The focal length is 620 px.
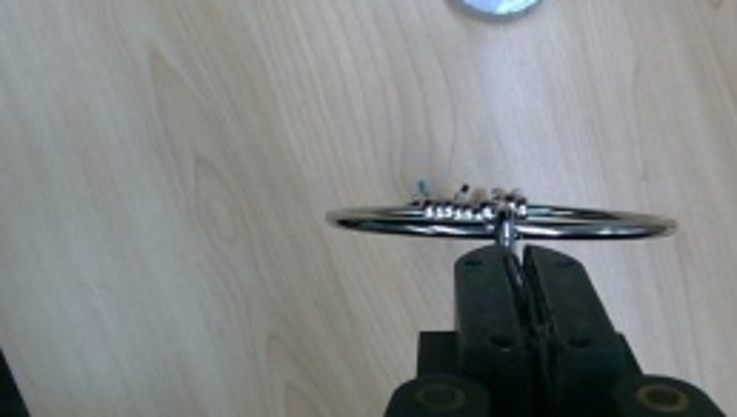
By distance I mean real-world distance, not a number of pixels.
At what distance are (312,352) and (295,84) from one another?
0.14 meters

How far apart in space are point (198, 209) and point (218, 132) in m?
0.04

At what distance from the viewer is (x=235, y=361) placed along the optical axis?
33.1cm

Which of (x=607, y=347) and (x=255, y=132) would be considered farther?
(x=255, y=132)

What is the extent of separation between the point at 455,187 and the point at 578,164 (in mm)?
65

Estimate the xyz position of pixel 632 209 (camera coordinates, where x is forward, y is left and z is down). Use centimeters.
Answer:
(31.3, -13.9, 0.0)

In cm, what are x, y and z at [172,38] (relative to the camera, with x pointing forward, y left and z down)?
(32.8, 9.4, -8.2)

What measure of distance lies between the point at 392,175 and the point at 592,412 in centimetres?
25.3

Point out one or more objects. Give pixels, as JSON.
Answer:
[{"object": "thin metal ring", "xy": [569, 221]}]

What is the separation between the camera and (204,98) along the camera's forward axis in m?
0.33

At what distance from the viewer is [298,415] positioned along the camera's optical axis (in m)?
0.33

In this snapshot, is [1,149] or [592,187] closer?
[592,187]

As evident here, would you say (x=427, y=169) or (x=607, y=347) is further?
(x=427, y=169)

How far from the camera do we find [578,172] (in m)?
0.32

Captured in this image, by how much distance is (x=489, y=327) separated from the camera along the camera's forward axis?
0.08 meters

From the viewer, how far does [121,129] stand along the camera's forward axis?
1.086 feet

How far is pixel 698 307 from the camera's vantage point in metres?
0.31

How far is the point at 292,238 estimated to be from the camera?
1.071ft
